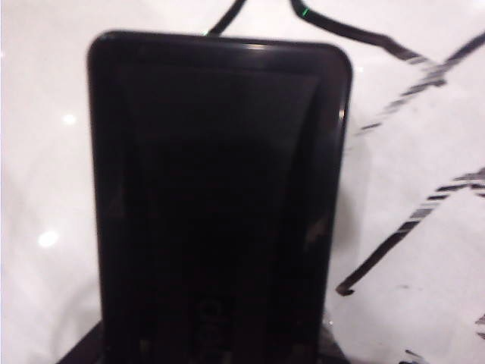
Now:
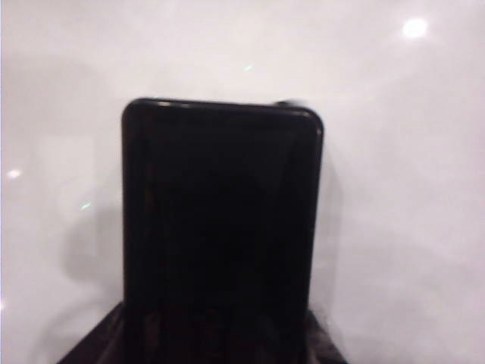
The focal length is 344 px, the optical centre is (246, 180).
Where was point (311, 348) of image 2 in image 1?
on the gripper
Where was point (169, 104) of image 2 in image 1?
moved
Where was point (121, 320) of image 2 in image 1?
on the gripper
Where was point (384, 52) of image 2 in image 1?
out of view
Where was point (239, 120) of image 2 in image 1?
moved
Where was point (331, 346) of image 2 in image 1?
on the gripper
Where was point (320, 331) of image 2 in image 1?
on the gripper
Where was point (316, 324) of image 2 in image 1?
on the gripper
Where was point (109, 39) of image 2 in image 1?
out of view
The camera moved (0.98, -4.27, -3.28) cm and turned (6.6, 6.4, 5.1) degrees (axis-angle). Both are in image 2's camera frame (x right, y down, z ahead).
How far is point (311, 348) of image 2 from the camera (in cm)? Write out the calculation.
In image 1: it moves with the camera, so can't triangulate
Depth ≈ 8.6 cm
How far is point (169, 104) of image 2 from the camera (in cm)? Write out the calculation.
In image 1: it moved, so can't triangulate
Depth ≈ 8.5 cm
